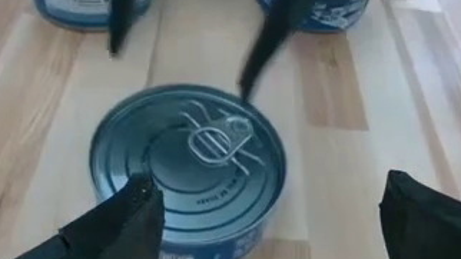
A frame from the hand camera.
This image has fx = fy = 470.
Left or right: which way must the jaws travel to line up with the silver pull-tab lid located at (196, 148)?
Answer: Left
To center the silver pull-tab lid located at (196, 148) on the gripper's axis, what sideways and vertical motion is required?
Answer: 0.024m to the left, 0.025m down
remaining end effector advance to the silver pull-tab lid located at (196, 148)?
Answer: Approx. 0.086m
